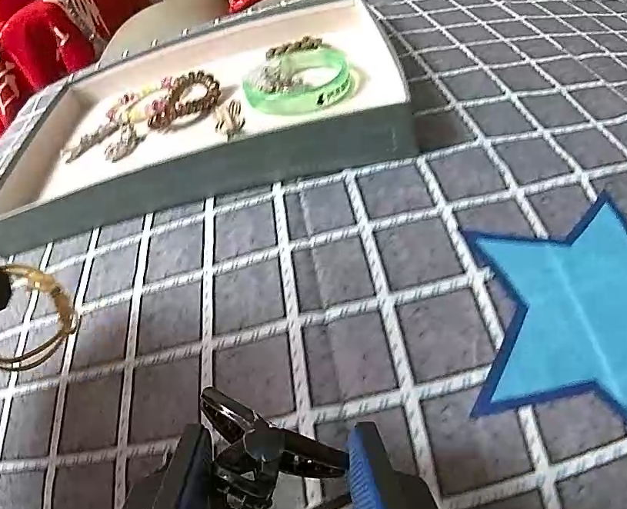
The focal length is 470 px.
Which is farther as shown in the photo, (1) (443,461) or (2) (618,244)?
(2) (618,244)

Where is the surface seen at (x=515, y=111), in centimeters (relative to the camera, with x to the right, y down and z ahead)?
(12.3, -8.9, 26.1)

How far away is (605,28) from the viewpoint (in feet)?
1.076

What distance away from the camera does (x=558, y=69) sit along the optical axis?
0.946ft

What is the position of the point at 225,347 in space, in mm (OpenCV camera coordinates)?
(-37, 39, 194)

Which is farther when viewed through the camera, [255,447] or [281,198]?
[281,198]

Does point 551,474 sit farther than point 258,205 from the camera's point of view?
No

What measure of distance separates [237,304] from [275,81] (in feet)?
0.606

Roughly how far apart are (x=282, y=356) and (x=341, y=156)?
0.374ft

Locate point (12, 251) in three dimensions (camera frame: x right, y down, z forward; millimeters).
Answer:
(-207, -9, 282)

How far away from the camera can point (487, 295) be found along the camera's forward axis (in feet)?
0.598

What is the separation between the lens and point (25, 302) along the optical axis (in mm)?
248

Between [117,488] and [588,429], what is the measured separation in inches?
7.07

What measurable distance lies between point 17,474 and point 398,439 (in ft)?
0.563

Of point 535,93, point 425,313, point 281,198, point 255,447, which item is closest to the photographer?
point 255,447

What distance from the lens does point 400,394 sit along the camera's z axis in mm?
163

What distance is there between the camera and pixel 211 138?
0.993 ft

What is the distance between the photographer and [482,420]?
0.490ft

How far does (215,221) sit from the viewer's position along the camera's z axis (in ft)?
0.820

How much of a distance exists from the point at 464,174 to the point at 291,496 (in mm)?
172

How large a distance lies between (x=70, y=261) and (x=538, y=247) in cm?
25.5

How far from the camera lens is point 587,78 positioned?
0.275 meters

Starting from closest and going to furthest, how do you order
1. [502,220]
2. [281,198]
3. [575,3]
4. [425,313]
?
[425,313]
[502,220]
[281,198]
[575,3]
